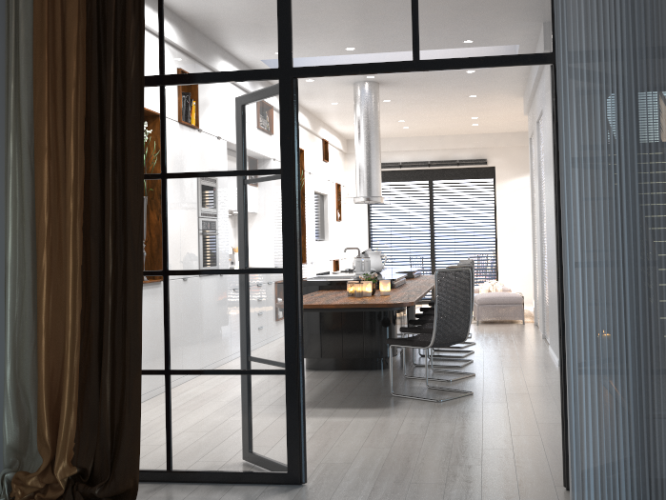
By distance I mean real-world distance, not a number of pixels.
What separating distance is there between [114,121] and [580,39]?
7.47ft

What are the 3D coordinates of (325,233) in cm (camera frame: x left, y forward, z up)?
(13, 1508, 29)

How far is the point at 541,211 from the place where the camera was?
10.4m

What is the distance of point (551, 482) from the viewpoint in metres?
4.28

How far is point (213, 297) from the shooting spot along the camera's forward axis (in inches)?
175

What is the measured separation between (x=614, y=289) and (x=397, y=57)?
1560 mm

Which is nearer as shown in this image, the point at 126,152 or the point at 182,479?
the point at 126,152

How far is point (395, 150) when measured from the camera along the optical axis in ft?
55.1

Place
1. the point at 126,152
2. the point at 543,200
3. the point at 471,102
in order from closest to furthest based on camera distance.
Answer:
the point at 126,152
the point at 543,200
the point at 471,102

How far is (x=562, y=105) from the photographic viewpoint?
12.7 ft

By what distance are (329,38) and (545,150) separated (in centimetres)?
532

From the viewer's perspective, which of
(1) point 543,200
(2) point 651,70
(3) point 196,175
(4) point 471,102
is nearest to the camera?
(2) point 651,70

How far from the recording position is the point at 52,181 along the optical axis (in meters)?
4.29

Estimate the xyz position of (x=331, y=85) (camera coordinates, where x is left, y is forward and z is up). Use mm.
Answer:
(25, 11146, 2188)

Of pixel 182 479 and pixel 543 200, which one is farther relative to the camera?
pixel 543 200

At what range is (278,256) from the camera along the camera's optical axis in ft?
14.4

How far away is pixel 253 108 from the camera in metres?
4.40

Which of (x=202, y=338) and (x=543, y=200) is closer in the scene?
(x=202, y=338)

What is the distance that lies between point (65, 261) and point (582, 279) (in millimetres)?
2521

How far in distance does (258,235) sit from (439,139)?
12.7 metres

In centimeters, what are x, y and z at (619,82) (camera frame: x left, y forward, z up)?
(-131, 381, 77)

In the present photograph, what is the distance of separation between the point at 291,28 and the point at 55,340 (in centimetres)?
198

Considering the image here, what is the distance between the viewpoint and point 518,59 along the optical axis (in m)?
4.15
